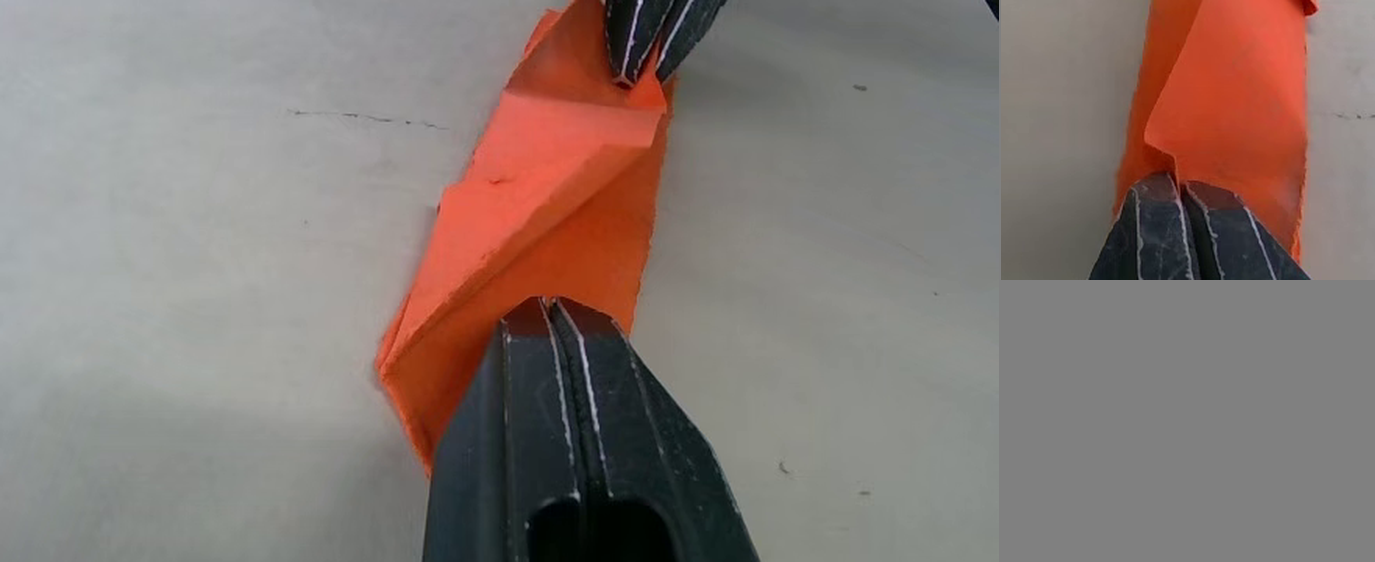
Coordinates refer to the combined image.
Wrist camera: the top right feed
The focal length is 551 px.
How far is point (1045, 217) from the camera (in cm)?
10.0
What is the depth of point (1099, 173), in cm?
10.7
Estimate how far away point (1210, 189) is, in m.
0.091
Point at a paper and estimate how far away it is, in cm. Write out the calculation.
Position in the image: (1234, 83)
Opposite edges: (1144, 48), (1305, 78)
Apparent span = √((1305 - 1144)² + (78 - 48)²) = 164 px
Physical span ≈ 3.7 cm
Depth = focal length · physical span / apparent span = 551 · 3.7 / 164 = 12.4 cm
